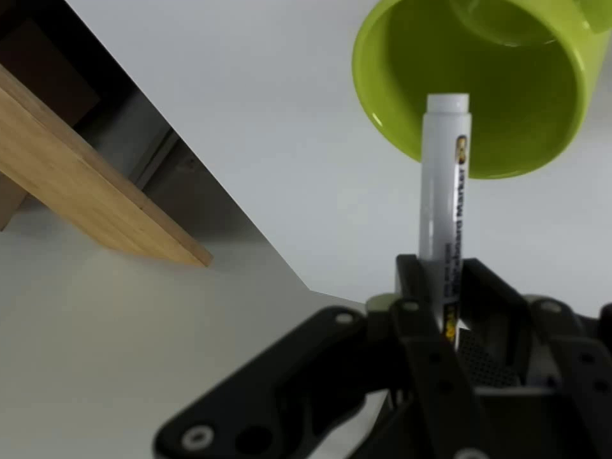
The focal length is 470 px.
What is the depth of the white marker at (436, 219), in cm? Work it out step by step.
True size ~ 1.4 cm
Edge pixels: (419, 218), (462, 221)
Size in the image = sqrt((462 - 419)**2 + (221 - 218)**2) = 43 px
Distance from the camera = focal length * true size / size in the image = 470 * 1.4 / 43 = 15.3 cm
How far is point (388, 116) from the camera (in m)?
0.201
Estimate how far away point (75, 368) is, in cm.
109.3
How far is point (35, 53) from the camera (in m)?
1.390
